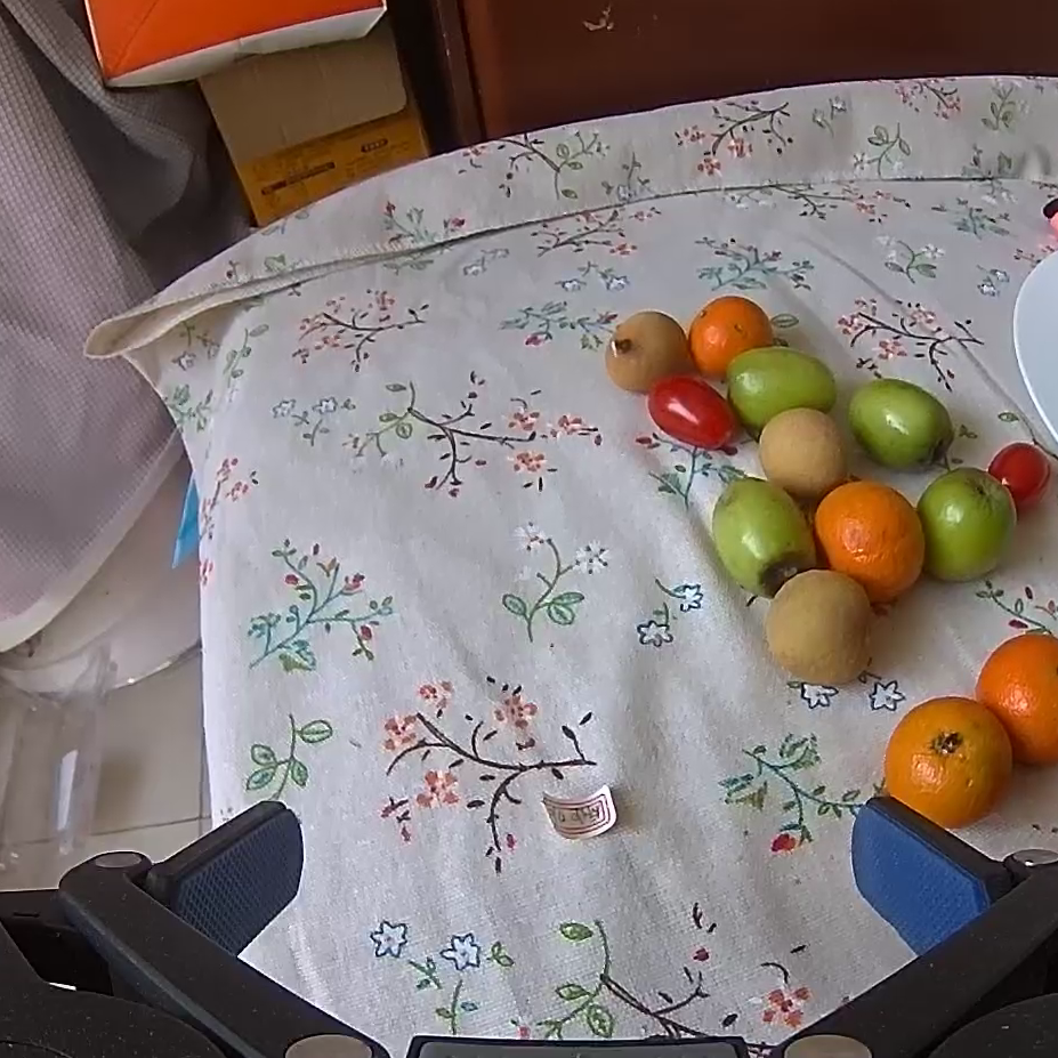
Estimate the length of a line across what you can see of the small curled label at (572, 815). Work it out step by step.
True size ≈ 1.7 cm
Endpoints: (548, 819), (617, 809)
Apparent size = √((617 − 548)² + (819 − 809)²) = 70 px
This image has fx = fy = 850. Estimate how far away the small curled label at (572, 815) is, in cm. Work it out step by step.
Depth = focal length × true size ÷ apparent size = 850 × 1.7 ÷ 70 = 20.6 cm
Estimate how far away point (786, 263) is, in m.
0.333
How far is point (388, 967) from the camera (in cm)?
19.0
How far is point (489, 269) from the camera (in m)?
0.352
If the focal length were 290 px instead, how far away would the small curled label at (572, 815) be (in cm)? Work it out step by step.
Depth = focal length × true size ÷ apparent size = 290 × 1.7 ÷ 70 = 7.0 cm
